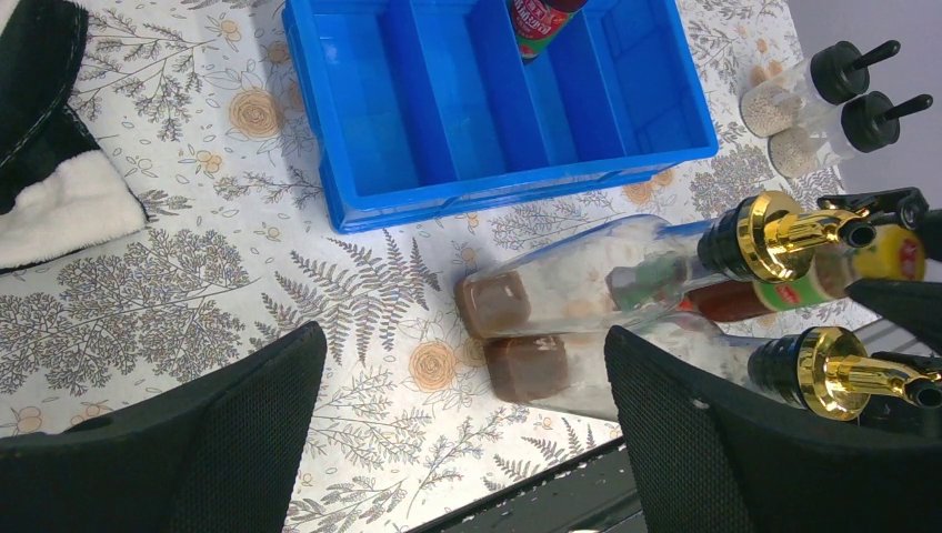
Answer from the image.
Tell me whether the blue tray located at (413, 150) is left or right of the end effector. Use a full sentence.

The side of the gripper that the blue tray is on is the left.

At what distance from the camera does the blue tray appear? Use a full sentence.

Measured from the camera, the blue tray is 40.0 cm away.

